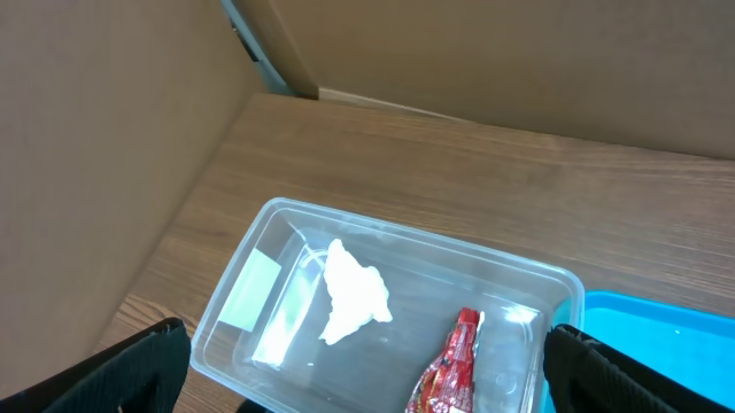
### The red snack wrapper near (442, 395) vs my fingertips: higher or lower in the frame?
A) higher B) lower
B

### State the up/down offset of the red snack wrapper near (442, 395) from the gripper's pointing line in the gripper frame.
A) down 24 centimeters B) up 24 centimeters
A

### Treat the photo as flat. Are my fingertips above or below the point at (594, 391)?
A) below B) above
B

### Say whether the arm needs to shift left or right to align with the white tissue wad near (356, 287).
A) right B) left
B

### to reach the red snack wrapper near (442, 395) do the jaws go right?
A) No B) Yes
B

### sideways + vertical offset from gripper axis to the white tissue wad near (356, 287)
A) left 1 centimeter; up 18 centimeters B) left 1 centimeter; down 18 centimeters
B

